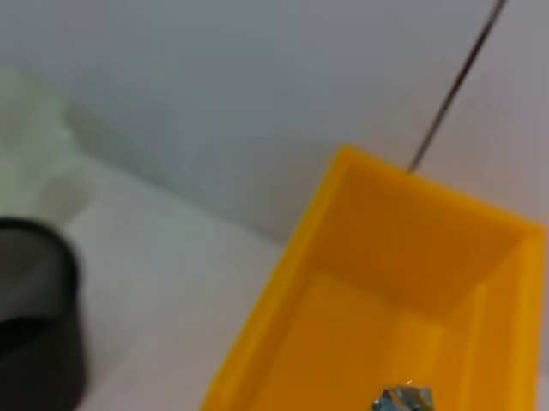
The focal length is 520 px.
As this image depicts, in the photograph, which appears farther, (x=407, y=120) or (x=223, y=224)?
(x=223, y=224)

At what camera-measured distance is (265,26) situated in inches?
11.98

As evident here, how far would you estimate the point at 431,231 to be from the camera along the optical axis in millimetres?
362

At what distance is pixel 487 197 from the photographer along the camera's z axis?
33.9 cm

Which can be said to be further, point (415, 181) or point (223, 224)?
point (223, 224)

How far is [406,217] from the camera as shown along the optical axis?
14.20 inches

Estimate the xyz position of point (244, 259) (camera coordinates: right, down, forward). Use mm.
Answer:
(-29, 43, 414)

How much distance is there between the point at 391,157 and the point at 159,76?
0.166m

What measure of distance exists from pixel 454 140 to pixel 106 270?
25.8 cm

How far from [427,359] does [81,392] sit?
23.9cm

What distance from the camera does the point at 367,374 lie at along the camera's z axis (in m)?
0.367

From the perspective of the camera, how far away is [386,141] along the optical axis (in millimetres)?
336

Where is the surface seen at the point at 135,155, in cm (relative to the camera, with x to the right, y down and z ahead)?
(-11.7, -4.2, 42.1)

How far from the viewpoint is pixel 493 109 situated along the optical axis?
0.985ft

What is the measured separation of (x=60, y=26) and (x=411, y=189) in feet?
0.875

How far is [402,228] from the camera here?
36.7 cm

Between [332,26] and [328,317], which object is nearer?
[332,26]

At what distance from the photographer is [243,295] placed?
1.286ft

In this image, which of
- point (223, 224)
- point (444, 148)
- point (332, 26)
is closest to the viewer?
point (332, 26)

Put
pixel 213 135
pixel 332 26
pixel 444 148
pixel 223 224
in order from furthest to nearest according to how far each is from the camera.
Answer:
pixel 223 224, pixel 213 135, pixel 444 148, pixel 332 26

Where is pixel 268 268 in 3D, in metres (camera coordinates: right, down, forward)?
(-0.010, 0.050, 0.414)

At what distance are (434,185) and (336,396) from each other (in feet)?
0.511
